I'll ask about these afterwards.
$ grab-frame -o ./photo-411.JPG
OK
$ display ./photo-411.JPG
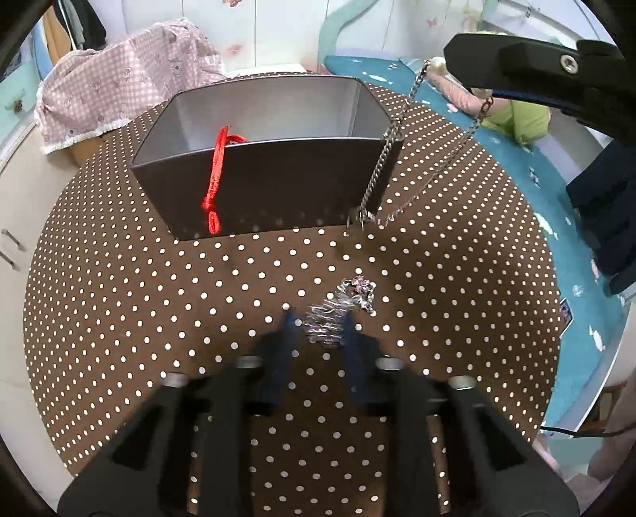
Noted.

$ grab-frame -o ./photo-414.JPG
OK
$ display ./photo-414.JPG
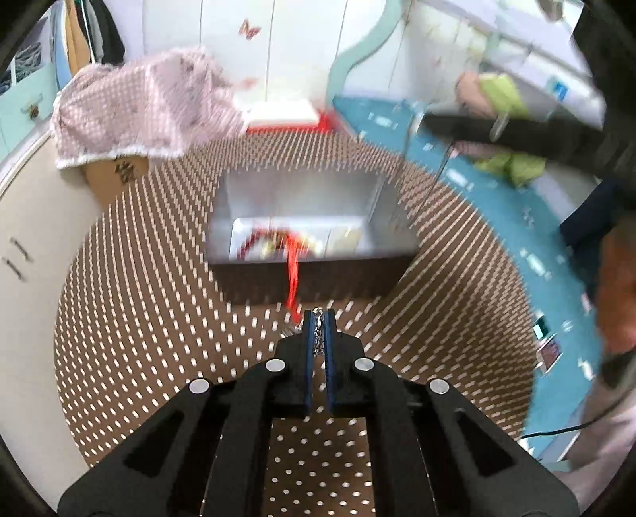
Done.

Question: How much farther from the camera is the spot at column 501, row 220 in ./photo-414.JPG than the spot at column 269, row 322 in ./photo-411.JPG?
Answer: 65.7 cm

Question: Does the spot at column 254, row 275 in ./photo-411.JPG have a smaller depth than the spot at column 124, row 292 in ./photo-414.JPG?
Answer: yes

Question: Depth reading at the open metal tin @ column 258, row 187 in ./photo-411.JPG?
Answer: roughly 12.0 cm

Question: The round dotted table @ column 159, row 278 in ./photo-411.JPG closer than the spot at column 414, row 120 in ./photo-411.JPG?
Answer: yes

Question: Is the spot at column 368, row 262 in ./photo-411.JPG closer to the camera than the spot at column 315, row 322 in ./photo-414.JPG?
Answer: no

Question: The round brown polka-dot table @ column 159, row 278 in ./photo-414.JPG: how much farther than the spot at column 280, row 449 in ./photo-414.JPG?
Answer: roughly 6.7 cm

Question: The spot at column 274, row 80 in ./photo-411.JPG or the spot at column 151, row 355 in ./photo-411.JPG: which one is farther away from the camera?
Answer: the spot at column 274, row 80 in ./photo-411.JPG

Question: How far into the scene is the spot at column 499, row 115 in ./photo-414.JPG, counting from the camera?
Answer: roughly 6.6 cm

